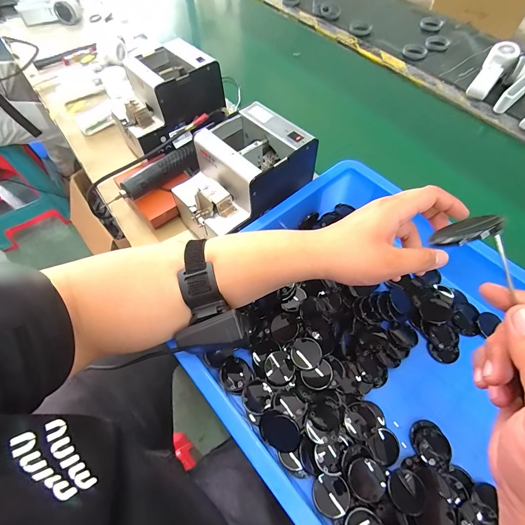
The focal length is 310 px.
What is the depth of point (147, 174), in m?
0.488
